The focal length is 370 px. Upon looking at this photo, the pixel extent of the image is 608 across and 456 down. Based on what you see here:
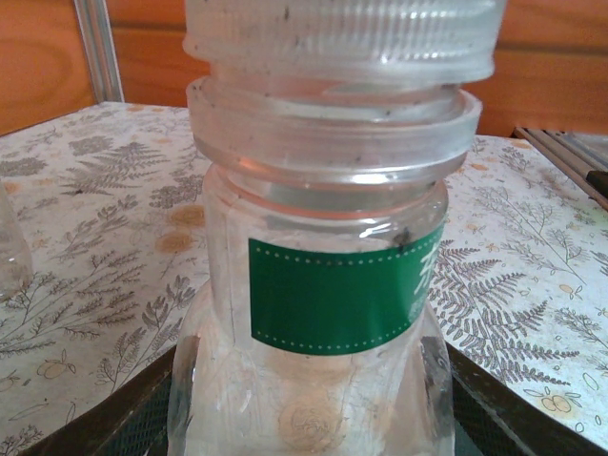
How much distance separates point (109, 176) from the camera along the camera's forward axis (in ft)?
1.257

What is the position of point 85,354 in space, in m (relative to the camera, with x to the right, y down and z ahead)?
(-0.113, 0.065, 0.191)

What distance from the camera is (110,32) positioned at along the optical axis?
2.112 feet

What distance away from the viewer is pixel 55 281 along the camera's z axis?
23.8cm

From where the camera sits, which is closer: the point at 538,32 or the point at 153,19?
the point at 538,32

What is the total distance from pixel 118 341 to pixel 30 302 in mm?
70

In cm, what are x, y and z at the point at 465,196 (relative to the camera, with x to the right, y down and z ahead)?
(16.5, -3.2, 37.8)

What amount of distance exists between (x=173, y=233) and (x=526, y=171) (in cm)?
41.4

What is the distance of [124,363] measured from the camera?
7.36 inches

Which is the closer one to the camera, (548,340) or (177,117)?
(548,340)

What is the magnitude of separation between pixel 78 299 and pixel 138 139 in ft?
1.029

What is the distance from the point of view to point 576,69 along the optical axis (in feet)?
1.846

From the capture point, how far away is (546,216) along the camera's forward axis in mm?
350

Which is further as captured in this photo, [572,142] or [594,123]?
[594,123]

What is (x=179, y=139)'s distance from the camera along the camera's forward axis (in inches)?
19.38

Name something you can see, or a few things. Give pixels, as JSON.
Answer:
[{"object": "ribbed cap", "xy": [342, 37]}, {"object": "clear green-labelled bottle", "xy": [328, 304]}]

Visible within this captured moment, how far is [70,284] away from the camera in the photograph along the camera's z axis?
237 millimetres

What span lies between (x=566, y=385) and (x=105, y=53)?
30.68 inches
